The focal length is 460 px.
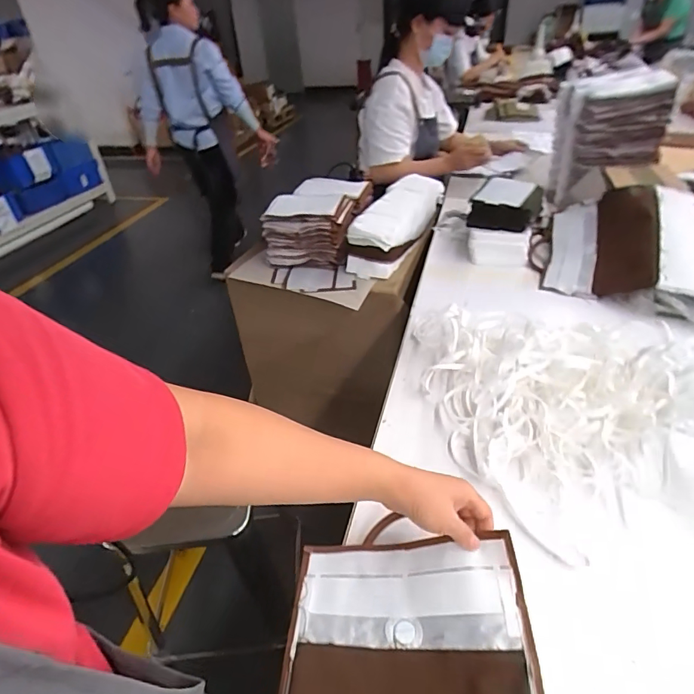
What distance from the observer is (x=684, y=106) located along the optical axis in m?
1.921

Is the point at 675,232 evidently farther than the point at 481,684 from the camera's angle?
Yes

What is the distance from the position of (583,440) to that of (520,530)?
152mm

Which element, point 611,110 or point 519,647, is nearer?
point 519,647

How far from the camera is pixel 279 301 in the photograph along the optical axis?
3.904 ft

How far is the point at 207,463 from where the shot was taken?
34.1 centimetres

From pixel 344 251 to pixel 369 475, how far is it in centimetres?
83.5

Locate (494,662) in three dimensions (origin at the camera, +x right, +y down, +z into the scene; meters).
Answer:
(0.128, 0.274, 0.396)

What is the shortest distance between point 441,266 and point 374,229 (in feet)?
0.689

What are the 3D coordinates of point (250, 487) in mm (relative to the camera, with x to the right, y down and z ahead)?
(-76, 111, 360)

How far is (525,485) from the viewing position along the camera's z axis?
0.586m

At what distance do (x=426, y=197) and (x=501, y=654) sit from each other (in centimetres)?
112.4

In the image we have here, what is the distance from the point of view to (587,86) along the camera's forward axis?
107.4cm

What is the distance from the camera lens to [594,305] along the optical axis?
3.052 feet

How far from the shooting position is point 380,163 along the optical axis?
1.737 m

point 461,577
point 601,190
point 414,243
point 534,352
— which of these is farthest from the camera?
point 414,243

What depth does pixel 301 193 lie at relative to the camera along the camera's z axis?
51.79 inches

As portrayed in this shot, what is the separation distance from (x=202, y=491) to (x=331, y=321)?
826 millimetres

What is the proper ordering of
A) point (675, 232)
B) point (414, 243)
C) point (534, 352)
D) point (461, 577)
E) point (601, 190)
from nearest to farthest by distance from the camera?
1. point (461, 577)
2. point (534, 352)
3. point (675, 232)
4. point (601, 190)
5. point (414, 243)

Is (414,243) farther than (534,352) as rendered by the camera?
Yes

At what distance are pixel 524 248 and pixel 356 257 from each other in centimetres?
40.0

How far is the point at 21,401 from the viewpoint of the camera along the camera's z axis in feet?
0.546

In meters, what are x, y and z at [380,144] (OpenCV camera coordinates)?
(0.124, -0.755, 1.704)
